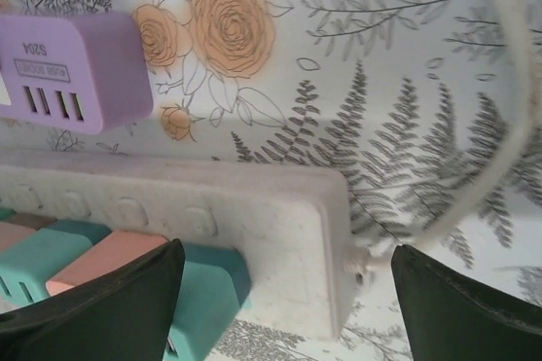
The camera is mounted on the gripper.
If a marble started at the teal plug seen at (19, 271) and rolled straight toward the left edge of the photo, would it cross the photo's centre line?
No

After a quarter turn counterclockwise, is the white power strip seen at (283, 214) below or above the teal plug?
Above

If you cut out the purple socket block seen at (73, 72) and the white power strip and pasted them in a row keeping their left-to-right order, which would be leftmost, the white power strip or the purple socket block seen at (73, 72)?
The purple socket block

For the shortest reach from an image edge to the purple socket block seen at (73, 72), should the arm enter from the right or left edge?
Left

